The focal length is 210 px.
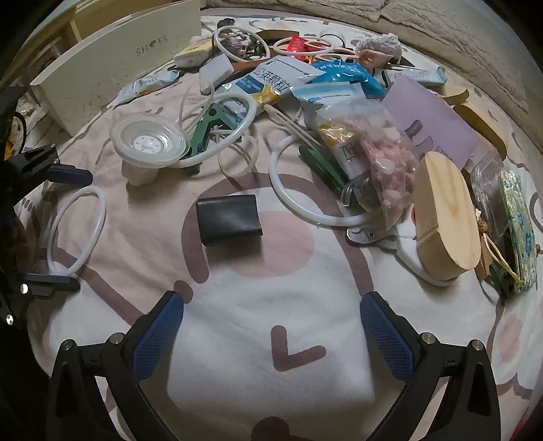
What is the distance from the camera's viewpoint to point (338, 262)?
0.116 meters

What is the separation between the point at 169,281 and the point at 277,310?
6.3 cm

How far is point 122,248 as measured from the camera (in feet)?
0.361

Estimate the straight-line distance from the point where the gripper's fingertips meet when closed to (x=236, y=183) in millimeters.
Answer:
72

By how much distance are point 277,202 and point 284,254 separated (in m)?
0.034

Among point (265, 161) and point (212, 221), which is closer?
point (212, 221)

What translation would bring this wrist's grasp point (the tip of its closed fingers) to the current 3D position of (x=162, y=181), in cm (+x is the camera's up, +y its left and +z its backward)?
(7.2, 7.8, -0.1)

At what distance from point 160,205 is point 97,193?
0.067 metres

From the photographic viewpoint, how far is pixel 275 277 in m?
0.110

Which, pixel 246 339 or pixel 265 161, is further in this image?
pixel 265 161

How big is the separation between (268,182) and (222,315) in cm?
8.7

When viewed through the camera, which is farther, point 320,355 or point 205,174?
point 205,174

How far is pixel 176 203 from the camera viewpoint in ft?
0.410

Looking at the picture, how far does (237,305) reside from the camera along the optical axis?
0.103 meters

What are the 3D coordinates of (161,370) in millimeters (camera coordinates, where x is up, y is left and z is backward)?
(-78, 61, -84)

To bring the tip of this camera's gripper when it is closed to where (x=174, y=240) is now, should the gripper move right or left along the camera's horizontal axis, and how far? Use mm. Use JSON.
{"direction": "left", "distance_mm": 59}

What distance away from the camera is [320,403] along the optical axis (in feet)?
0.262

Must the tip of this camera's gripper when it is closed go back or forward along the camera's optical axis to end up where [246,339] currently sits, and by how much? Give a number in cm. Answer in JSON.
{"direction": "back", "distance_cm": 3.3}

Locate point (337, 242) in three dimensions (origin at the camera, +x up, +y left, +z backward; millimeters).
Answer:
(-7, -40, -121)

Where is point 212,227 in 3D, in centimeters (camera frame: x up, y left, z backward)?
(0.2, 2.9, -10.0)

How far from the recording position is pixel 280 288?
10.7cm

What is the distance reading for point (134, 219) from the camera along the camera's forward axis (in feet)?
0.386

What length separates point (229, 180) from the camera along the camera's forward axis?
5.28 inches

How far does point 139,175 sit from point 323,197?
0.415ft
